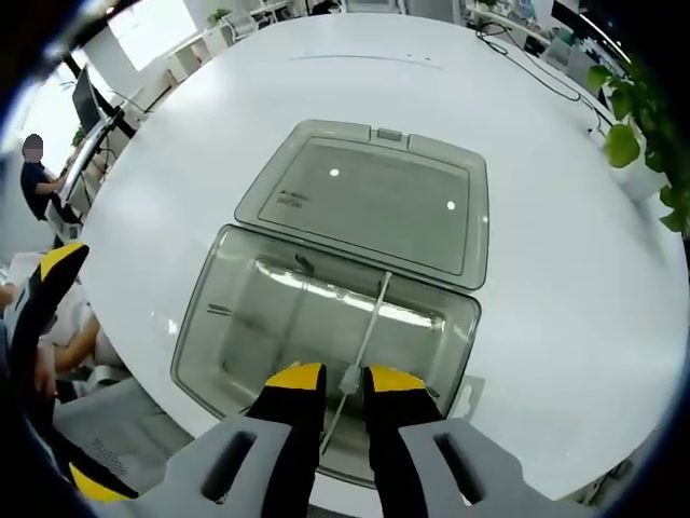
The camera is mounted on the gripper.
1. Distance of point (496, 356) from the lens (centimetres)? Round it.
approx. 13 centimetres
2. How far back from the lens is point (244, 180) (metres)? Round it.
approx. 0.20 metres
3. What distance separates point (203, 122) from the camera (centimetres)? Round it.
approx. 26 centimetres
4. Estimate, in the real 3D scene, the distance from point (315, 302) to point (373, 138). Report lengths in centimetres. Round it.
approx. 14 centimetres
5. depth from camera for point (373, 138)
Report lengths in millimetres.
approx. 163 millimetres
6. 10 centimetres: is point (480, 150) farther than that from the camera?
yes
